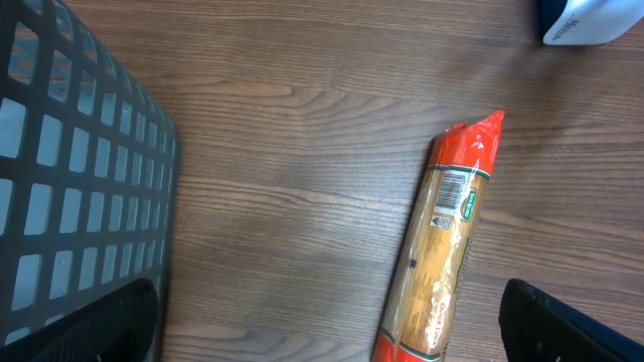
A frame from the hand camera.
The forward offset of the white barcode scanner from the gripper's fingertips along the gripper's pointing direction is 32.5 centimetres.
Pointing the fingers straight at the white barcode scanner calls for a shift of 27.8 centimetres to the right and 7.4 centimetres up.
